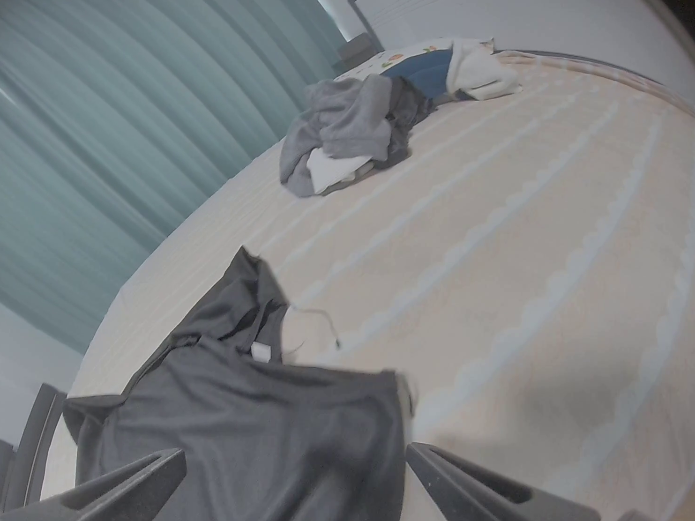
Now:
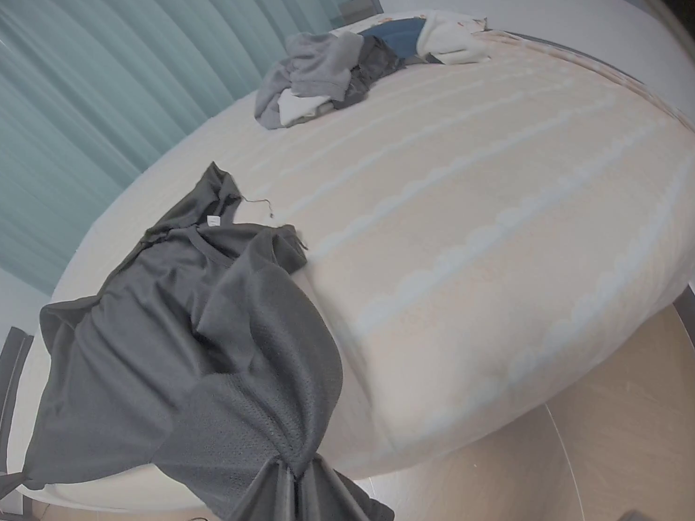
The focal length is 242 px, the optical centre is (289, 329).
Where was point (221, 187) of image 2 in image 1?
[257, 283]
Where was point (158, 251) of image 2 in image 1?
[187, 358]
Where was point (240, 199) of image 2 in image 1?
[285, 306]
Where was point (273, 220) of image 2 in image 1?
[342, 354]
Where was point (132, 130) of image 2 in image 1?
[152, 194]
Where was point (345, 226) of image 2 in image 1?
[453, 378]
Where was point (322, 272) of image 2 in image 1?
hidden
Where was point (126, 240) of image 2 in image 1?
[151, 325]
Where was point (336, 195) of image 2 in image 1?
[426, 318]
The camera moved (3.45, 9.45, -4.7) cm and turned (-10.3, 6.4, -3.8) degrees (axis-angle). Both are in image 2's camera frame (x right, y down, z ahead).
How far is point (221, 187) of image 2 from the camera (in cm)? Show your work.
Match in image 1: (257, 283)
Lens distortion: too large to triangulate
Depth ≈ 30.6 cm
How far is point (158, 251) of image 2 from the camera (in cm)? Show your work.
Match in image 1: (187, 358)
Lens distortion: too large to triangulate
Depth ≈ 32.8 cm
